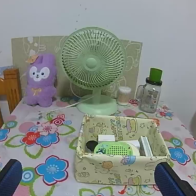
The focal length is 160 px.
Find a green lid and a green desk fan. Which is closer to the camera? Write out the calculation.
Green lid: pixel (155, 74), depth ≈ 57.6 cm
Green desk fan: pixel (93, 71), depth ≈ 48.6 cm
Comparison: 48.6 < 57.6
Closer: green desk fan
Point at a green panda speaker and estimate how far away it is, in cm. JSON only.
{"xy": [115, 149], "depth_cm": 36.0}
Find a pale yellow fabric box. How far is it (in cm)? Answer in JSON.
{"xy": [119, 172], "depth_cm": 31.0}
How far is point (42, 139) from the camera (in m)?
0.474
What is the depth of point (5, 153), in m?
0.402
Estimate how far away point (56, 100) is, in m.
0.708
